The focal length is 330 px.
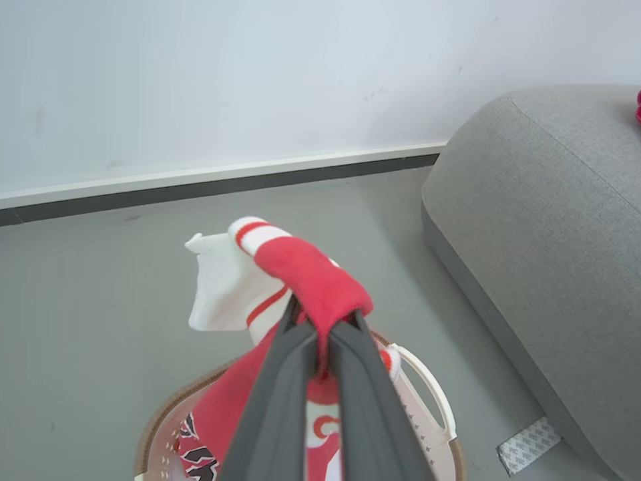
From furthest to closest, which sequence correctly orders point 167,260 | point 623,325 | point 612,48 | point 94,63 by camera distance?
point 612,48 > point 167,260 > point 94,63 > point 623,325

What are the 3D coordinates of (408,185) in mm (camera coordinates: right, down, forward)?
(218, -136, 823)

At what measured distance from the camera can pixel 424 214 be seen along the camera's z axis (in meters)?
0.62

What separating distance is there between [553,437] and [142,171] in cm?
82.2

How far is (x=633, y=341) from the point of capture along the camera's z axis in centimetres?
33.9

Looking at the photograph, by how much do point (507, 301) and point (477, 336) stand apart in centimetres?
13.4

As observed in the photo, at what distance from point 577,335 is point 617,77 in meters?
0.90

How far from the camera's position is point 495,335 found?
1.756 ft

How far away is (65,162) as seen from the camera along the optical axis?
0.53m

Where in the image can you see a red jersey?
[304, 266]

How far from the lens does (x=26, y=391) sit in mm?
406

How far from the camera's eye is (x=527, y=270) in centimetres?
44.1

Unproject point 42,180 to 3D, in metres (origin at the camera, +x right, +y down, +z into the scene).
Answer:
(-0.467, -0.102, 0.529)

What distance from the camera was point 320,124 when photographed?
0.66 meters

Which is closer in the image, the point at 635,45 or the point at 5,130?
the point at 5,130

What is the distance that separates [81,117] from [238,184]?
0.945 feet

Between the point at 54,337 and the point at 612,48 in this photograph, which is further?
the point at 612,48

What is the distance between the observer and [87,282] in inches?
20.43
